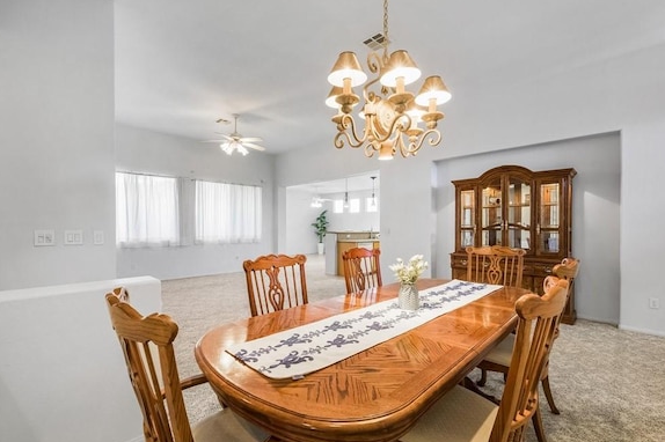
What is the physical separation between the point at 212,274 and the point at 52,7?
551 cm

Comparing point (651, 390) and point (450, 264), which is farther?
point (450, 264)

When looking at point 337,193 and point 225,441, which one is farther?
point 337,193

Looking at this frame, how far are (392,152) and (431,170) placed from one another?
9.39 ft

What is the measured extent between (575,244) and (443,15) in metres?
3.08

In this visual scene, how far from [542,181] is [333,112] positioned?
306 centimetres

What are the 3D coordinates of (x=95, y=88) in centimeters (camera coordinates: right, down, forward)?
(-186, -104, 251)

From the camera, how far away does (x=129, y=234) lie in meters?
5.91

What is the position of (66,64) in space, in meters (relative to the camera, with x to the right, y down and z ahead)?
(-1.99, -1.17, 2.39)

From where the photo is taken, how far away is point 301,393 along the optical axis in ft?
2.94

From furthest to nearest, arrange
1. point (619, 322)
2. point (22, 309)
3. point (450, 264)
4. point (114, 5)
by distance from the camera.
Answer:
point (450, 264), point (619, 322), point (114, 5), point (22, 309)

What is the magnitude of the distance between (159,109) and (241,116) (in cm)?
124

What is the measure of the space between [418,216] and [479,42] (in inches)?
99.2

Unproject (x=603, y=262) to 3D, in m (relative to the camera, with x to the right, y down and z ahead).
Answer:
(3.14, 0.48, 3.80)

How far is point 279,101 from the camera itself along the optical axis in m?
4.75

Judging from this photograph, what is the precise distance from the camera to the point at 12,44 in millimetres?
2209

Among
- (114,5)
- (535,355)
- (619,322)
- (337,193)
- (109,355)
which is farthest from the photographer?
(337,193)

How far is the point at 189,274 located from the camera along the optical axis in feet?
22.1

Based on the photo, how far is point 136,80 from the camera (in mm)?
4026

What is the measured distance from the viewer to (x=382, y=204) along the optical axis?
5571 mm

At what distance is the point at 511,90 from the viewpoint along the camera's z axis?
4.25m

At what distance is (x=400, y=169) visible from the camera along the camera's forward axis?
5.36 metres

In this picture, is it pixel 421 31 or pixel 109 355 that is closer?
pixel 109 355
